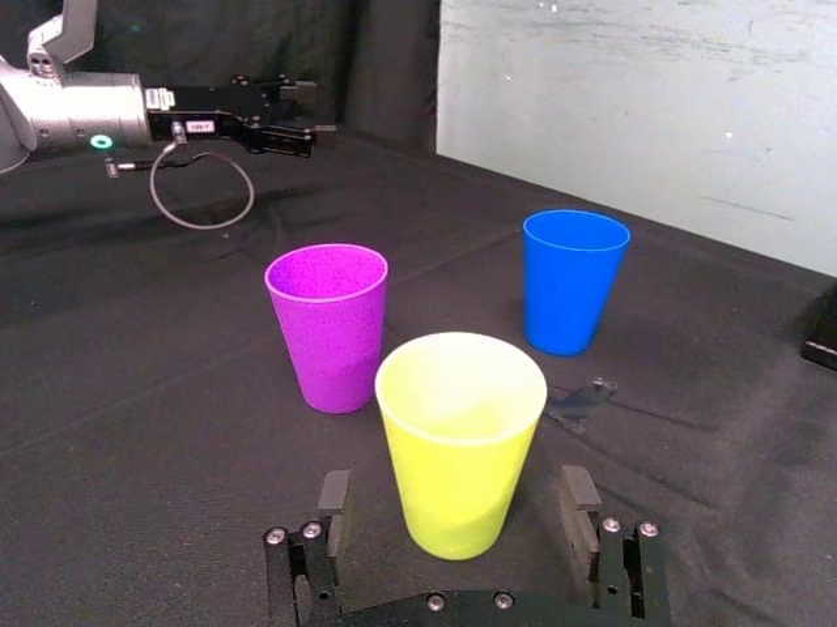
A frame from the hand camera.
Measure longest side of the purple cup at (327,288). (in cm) ~9.3 centimeters.
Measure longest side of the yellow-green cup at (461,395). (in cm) ~9.0 centimeters.
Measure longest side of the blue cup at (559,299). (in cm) ~9.5 centimeters.
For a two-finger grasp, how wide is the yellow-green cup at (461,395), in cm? ~5.3 centimeters.
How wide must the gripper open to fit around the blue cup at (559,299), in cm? ~5.1 centimeters.
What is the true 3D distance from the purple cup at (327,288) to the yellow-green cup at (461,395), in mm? ~120 millimeters.
